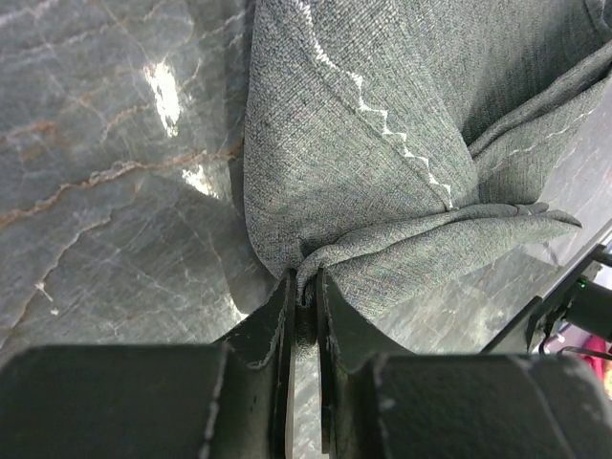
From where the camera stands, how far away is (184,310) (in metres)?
0.14

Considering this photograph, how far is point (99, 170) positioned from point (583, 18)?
0.29 meters

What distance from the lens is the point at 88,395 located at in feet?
0.10

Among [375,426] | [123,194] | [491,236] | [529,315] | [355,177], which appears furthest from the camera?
[529,315]

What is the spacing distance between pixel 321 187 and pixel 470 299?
0.713 ft

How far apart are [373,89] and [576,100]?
5.52 inches

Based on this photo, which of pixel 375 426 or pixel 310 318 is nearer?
pixel 375 426

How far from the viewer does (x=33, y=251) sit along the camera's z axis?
0.324ft

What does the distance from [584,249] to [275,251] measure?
0.52 metres

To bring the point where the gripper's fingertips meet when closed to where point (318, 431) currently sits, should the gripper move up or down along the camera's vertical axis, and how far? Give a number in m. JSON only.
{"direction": "down", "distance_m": 0.108}

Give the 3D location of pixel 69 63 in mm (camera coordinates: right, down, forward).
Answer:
(-58, -40, 88)

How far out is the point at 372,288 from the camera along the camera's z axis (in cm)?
16.2

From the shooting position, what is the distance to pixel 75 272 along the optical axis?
10.7 centimetres

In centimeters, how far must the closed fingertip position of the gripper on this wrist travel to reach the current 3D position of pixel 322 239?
1.9

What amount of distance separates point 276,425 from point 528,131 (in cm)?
20.9

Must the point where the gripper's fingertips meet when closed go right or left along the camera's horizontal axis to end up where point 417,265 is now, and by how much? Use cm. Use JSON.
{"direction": "right", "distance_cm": 5.1}

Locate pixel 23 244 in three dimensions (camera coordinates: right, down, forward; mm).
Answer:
(-75, 3, 97)

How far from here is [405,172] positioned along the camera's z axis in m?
0.17

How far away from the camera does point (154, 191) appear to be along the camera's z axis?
11.3 centimetres

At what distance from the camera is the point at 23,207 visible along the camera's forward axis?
0.09 metres

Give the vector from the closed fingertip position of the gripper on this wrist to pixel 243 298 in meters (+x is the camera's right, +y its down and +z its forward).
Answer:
(-0.026, 0.009, 0.003)

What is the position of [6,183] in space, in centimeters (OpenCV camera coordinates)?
(-7.4, -1.2, 9.0)

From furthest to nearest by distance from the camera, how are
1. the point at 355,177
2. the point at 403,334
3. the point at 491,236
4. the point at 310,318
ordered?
the point at 403,334
the point at 491,236
the point at 355,177
the point at 310,318

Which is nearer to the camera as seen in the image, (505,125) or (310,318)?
(310,318)

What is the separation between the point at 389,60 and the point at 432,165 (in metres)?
0.06

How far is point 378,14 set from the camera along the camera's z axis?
12.8cm

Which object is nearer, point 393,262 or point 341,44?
point 341,44
